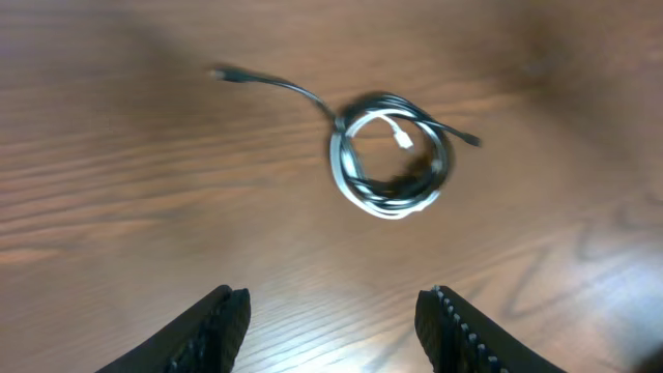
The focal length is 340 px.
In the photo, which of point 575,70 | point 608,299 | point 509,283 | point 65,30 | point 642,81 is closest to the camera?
point 65,30

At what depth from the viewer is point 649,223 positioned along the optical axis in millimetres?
475

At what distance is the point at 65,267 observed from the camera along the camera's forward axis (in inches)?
10.44

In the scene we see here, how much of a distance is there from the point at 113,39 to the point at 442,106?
1.142 ft

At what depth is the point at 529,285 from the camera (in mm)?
395

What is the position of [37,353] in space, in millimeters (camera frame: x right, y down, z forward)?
(-223, 126, 251)

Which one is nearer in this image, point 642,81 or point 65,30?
point 65,30

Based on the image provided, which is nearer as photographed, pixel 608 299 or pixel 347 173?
pixel 347 173

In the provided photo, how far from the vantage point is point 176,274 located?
28.8 centimetres

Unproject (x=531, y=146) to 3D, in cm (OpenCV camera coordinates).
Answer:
(25.6, -5.2, 43.3)

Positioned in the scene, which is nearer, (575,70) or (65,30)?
(65,30)

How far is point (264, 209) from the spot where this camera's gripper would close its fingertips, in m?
0.234

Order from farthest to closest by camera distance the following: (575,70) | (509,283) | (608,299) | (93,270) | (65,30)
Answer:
(575,70) > (608,299) > (509,283) > (65,30) > (93,270)

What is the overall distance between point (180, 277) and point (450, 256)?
27.2 cm

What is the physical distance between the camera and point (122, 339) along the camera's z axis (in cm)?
26.9

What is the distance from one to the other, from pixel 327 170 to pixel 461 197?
162mm

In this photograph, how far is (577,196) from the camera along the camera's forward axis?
44.3cm

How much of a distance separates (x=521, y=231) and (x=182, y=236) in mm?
377

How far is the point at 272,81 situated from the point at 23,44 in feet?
0.690

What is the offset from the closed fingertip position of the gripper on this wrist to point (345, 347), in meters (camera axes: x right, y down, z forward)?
(0.012, 0.119, 0.224)

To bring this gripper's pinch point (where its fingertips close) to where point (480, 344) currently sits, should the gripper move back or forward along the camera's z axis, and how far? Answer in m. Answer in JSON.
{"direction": "back", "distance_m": 0.030}

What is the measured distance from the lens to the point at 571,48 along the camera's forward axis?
49.0cm

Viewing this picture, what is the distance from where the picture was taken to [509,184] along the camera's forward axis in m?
0.412

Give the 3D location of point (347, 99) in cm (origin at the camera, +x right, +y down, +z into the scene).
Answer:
(1.5, -9.4, 36.6)

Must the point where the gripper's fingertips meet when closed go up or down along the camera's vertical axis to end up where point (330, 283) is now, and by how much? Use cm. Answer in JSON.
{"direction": "down", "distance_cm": 6.0}

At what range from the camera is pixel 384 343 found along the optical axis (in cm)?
33.2

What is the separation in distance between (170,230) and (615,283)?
0.539 metres
